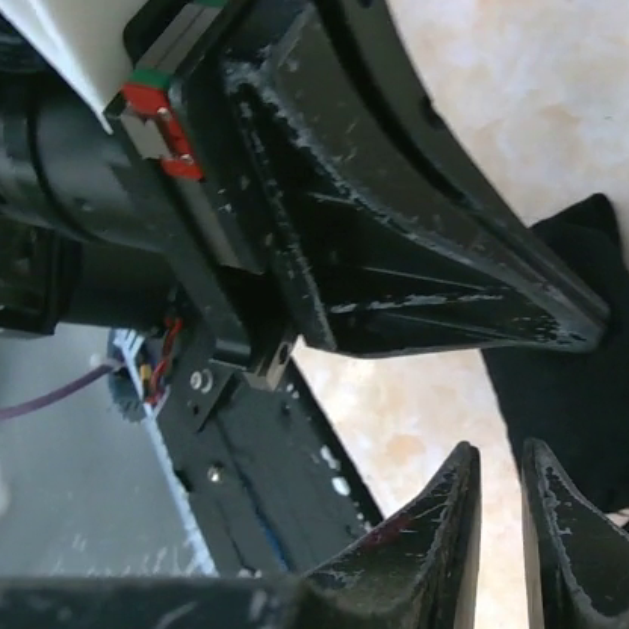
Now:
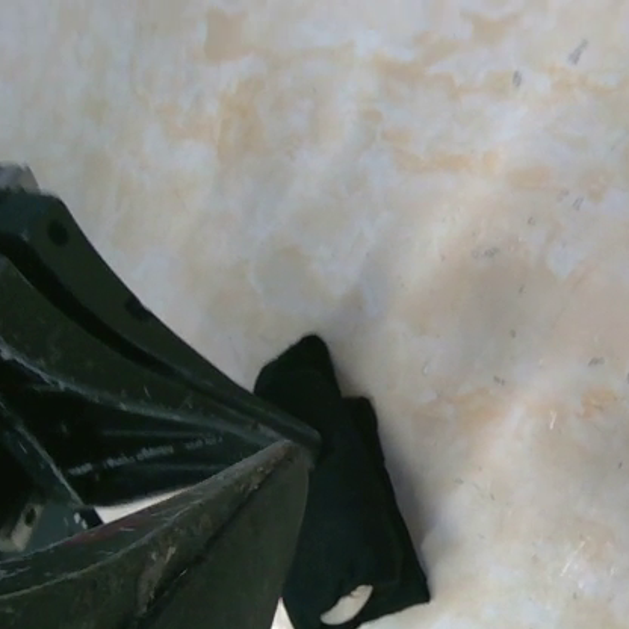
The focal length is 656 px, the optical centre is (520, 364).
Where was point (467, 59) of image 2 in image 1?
out of view
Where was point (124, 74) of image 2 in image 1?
out of view
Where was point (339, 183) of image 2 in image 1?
[626, 28]
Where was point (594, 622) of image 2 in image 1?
out of view
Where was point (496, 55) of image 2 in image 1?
out of view
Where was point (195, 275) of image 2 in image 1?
hidden
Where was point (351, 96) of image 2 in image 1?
out of view
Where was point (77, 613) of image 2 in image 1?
on the gripper
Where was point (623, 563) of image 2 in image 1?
out of view
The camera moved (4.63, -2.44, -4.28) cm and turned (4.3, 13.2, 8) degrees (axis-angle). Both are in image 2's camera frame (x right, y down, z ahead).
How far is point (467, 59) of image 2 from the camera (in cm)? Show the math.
Same point in image 1: out of view, so can't triangulate
Estimated depth ≈ 26.3 cm
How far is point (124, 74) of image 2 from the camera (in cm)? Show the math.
Same point in image 1: out of view, so can't triangulate
Estimated depth ≈ 35.0 cm
